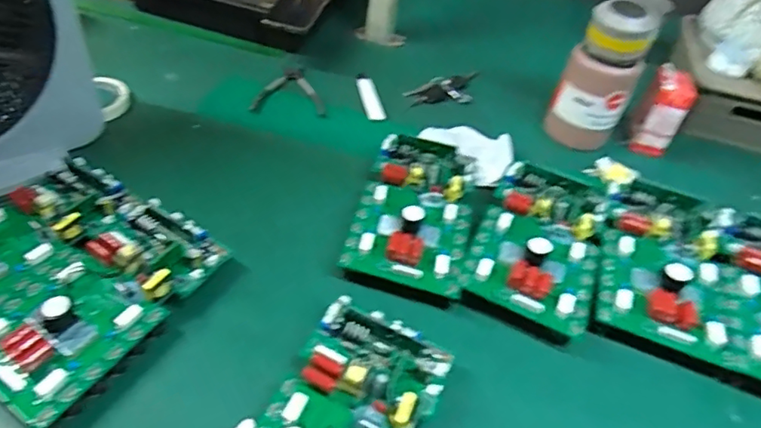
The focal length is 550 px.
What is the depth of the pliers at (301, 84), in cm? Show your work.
Edges: (249, 107), (325, 111)
True span across the line of sight ≈ 11.8 cm
Span in pixels = sqrt((325 - 249)^2 + (111 - 107)^2) = 76 px
Distance = focal length * true span / span in pixels = 550 * 11.8 / 76 = 85.4 cm
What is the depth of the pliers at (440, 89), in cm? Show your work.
Edges: (403, 95), (477, 74)
True span across the line of sight ≈ 12.4 cm
Span in pixels = sqrt((477 - 403)^2 + (95 - 74)^2) = 77 px
Distance = focal length * true span / span in pixels = 550 * 12.4 / 77 = 88.6 cm
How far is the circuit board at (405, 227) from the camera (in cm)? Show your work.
Edges: (437, 142), (396, 285)
True span across the line of sight ≈ 17.3 cm
Span in pixels = sqrt((437 - 396)^2 + (285 - 142)^2) = 149 px
Distance = focal length * true span / span in pixels = 550 * 17.3 / 149 = 63.9 cm
